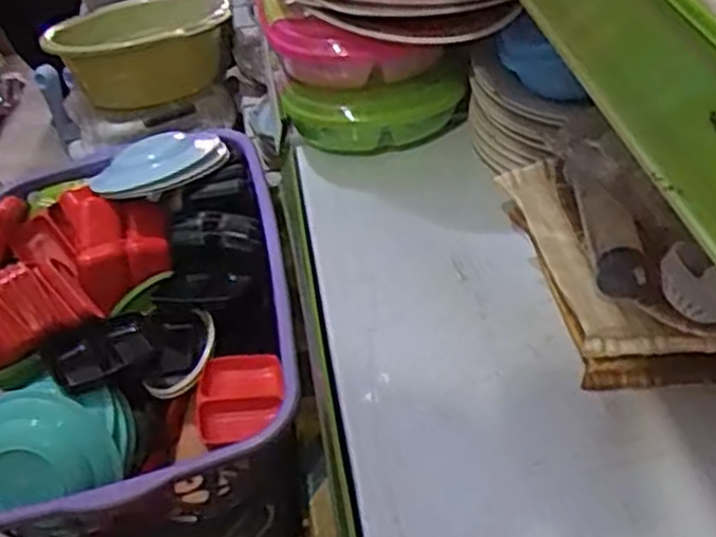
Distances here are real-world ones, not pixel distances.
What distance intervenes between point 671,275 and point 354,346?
226 mm

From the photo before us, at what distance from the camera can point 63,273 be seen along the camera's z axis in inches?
31.52

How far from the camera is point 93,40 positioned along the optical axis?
3.480ft

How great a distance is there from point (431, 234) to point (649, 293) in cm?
23.8

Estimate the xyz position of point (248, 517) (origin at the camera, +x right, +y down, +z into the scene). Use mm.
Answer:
(-102, 233, 775)

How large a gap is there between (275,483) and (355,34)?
405 mm

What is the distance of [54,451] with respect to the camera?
67.8 centimetres

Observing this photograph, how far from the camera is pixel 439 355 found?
589 mm

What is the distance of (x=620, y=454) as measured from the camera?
522 mm

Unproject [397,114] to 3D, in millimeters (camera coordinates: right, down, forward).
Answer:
(34, -134, 719)

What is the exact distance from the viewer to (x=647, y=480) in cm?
50.8

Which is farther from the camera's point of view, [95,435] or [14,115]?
[14,115]

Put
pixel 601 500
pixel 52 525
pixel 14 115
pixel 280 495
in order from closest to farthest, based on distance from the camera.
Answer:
pixel 601 500 → pixel 52 525 → pixel 280 495 → pixel 14 115

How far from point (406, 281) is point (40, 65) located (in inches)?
32.59

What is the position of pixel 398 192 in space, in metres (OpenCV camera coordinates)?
(0.037, -0.069, 0.751)

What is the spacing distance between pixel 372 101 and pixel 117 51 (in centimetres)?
48.8

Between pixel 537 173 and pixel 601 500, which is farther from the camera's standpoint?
pixel 537 173

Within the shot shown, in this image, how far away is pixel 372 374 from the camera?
57.3 cm

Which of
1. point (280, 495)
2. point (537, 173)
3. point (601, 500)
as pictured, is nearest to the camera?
point (601, 500)

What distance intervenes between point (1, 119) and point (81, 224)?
2002mm

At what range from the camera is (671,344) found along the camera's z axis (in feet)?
1.597

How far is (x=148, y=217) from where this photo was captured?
0.851m

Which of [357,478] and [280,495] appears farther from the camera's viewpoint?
[280,495]
